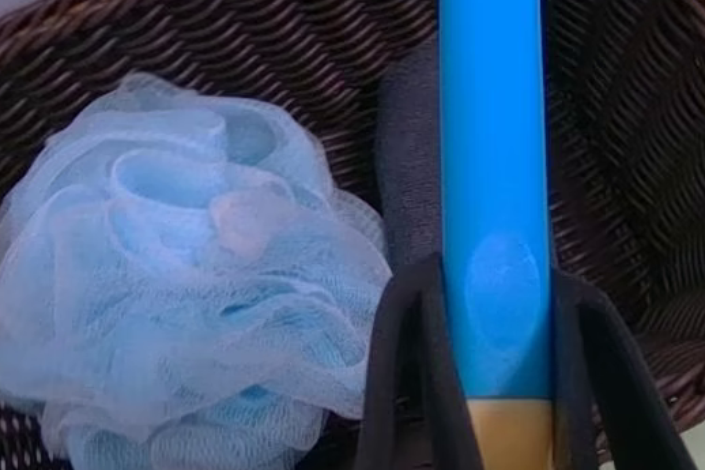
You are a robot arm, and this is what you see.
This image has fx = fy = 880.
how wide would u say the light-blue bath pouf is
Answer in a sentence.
Side to side, the width of the light-blue bath pouf is about 12.1 cm.

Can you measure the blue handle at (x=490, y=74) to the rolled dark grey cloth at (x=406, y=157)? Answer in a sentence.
Taking depth into account, the blue handle and the rolled dark grey cloth are 19.7 cm apart.

